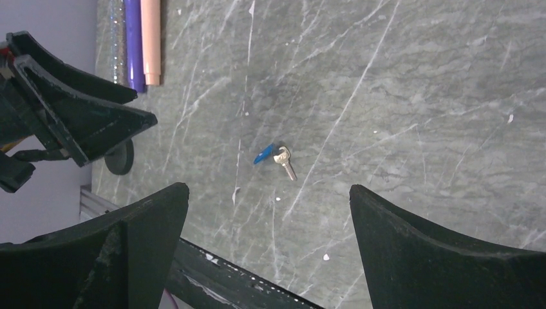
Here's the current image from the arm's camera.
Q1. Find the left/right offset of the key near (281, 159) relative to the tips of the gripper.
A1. right: 1.0 cm

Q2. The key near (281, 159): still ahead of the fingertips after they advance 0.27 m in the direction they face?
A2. no

